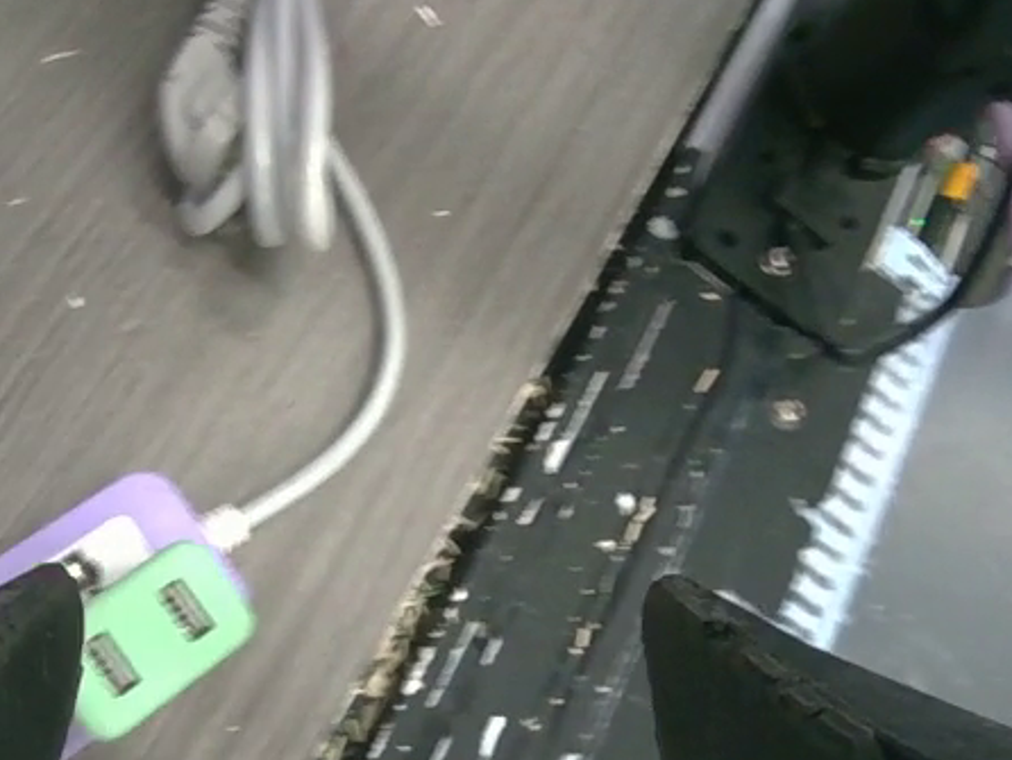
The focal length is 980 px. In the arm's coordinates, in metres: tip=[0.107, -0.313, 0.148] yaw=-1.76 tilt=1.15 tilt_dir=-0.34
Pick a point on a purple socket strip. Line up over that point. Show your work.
Purple socket strip: at (132, 518)
Spot straight below the gripper: (217, 657)
Gap right in the picture ~ -0.027 m
Gap up in the picture ~ 0.031 m
Picture right, in the arm's axes = (cos(yaw), sin(yaw)) = (cos(-1.76), sin(-1.76)) = (-0.188, -0.982)
Picture up, in the arm's axes = (-sin(yaw), cos(yaw)) = (0.982, -0.188)
Move = gap right * picture right + gap up * picture up = -0.027 * (-0.188, -0.982) + 0.031 * (0.982, -0.188) = (0.036, 0.021) m
Target = tip + move = (0.107, -0.313) + (0.036, 0.021) = (0.143, -0.292) m
Distance to move = sqrt(0.036**2 + 0.021**2) = 0.042 m
Lined up before the move (within 0.02 m)? 0.042 >= 0.02, so no
